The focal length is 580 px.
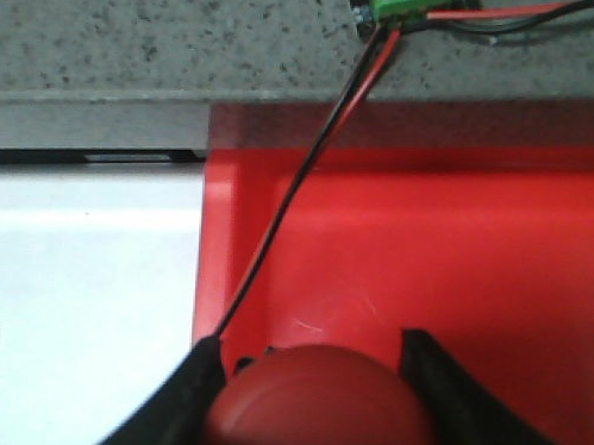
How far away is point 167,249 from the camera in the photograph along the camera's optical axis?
26.1cm

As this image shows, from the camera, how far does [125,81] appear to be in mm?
176

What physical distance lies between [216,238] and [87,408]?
92 mm

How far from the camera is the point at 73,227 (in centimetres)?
26.8

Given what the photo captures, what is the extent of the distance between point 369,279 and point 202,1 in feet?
0.41

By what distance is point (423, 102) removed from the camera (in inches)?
6.68

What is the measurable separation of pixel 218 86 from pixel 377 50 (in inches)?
1.87

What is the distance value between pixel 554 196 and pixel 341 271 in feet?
0.31

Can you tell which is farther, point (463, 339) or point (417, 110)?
point (463, 339)

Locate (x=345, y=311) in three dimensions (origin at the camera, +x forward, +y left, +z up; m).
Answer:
(0.240, -0.020, -0.036)

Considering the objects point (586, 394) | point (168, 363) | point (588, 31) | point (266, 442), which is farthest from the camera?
point (168, 363)

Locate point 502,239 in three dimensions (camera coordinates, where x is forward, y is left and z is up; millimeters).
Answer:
(243, -86, -7)

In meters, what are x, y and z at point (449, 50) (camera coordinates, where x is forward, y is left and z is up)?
(0.168, -0.044, 0.049)

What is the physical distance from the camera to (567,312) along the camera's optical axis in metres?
0.23

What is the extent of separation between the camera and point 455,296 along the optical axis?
0.24 meters

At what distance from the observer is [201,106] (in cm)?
17.7

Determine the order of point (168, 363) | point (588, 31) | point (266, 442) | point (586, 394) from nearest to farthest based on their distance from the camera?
point (266, 442), point (588, 31), point (586, 394), point (168, 363)

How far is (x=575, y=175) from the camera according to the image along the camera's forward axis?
0.25 meters

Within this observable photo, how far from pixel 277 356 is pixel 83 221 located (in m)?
0.20

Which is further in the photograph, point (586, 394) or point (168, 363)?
point (168, 363)

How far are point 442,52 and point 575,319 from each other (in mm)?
128

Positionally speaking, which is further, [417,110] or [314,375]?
[417,110]

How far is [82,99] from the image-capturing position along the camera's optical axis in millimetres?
177
